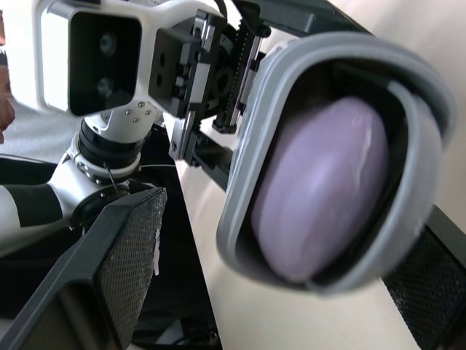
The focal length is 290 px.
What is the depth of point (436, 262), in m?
0.062
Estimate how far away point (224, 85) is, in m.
0.147
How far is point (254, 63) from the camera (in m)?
0.142
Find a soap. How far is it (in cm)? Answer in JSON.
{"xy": [321, 189], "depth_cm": 5.4}
